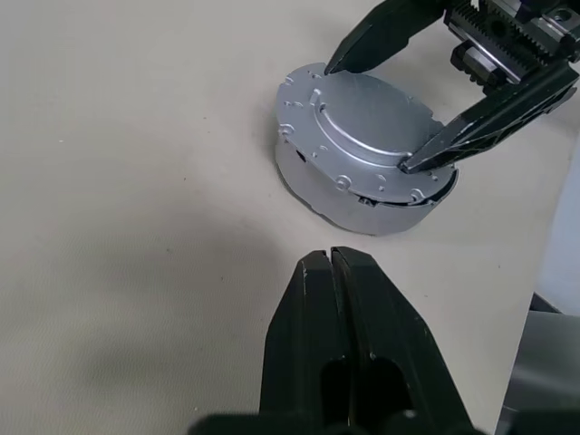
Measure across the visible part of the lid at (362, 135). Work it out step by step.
Physical size ≈ 9.0 cm
Endpoints: (277, 93), (451, 180)
Size in pixels = √((451 - 277)² + (180 - 93)²) = 195 px
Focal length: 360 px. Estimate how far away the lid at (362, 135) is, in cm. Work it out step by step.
Depth = focal length · physical size / size in pixels = 360 · 9.0 / 195 = 16.6 cm
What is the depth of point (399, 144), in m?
0.163
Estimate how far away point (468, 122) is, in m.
0.141
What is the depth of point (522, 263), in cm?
19.2
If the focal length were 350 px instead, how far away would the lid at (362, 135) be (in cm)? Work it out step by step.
Depth = focal length · physical size / size in pixels = 350 · 9.0 / 195 = 16.2 cm
